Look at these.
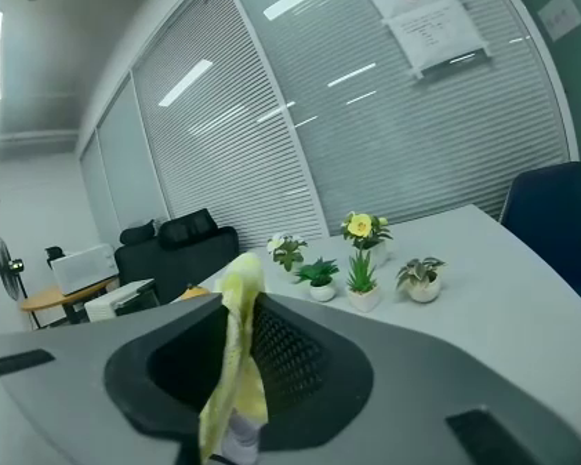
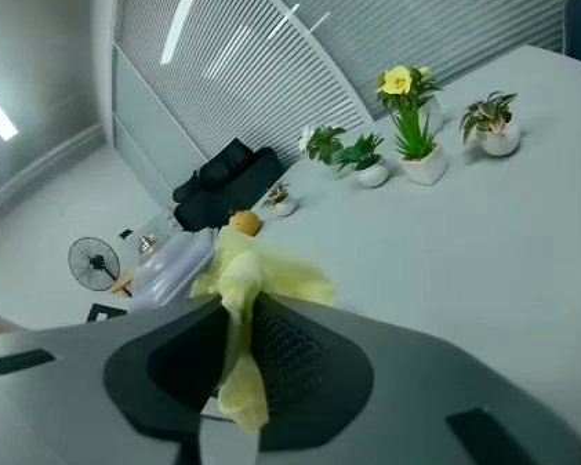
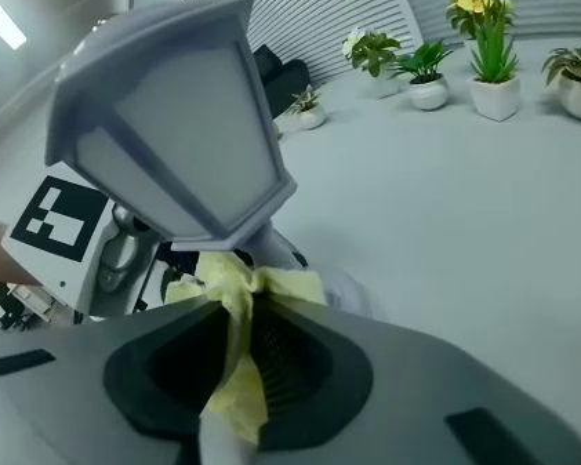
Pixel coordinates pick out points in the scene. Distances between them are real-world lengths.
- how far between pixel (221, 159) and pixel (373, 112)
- 397 mm
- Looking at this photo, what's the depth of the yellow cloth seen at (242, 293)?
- 86 mm
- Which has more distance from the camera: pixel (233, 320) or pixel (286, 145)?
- pixel (286, 145)
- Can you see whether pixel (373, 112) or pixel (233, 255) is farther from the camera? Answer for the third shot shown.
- pixel (373, 112)
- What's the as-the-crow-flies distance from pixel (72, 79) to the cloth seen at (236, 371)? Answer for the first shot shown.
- 3365 mm
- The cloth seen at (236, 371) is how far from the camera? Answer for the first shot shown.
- 106 mm
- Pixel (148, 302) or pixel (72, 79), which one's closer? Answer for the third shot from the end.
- pixel (148, 302)
